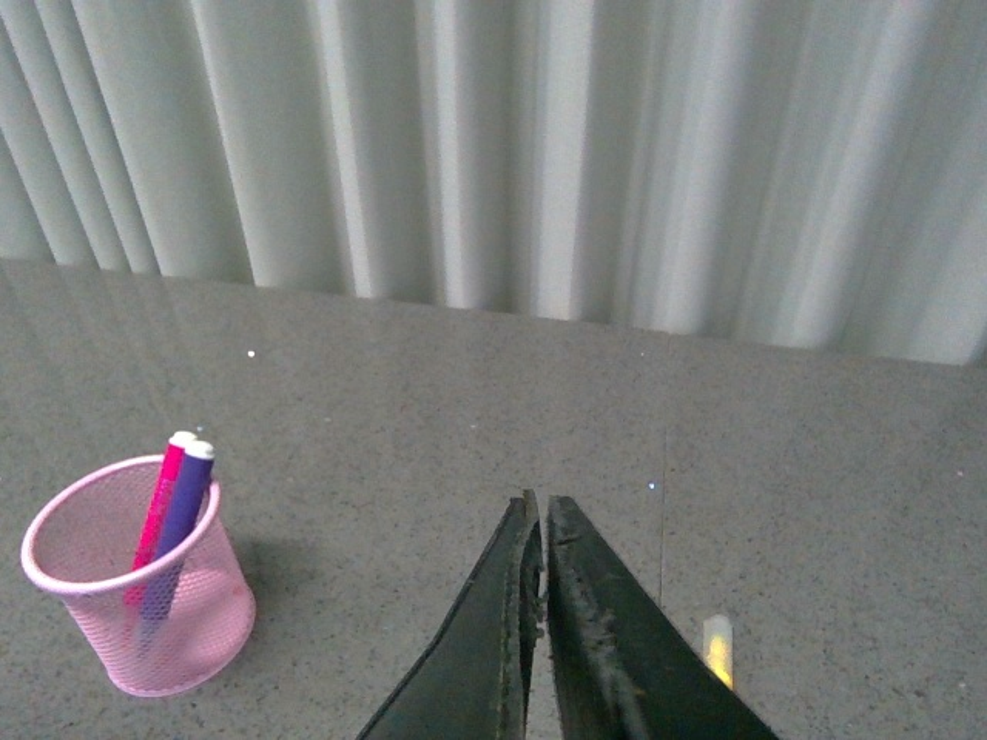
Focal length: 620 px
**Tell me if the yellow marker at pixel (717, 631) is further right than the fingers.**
yep

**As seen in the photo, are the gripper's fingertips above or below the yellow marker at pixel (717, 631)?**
In the photo, the gripper's fingertips are above the yellow marker at pixel (717, 631).

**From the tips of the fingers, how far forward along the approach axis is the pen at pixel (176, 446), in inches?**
6.9 inches more.

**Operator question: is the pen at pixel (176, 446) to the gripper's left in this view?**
yep

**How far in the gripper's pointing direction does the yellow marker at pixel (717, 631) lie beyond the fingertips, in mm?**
It's 150 millimeters.

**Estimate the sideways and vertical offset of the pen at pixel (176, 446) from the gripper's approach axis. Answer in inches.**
Aligning the claw with the pen at pixel (176, 446) in the tool frame takes 6.7 inches to the left and 4.6 inches down.

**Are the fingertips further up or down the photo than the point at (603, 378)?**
In the photo, the fingertips appear further down.

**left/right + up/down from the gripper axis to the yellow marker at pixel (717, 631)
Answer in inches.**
The gripper should go 4.6 inches to the right and 8.9 inches down.

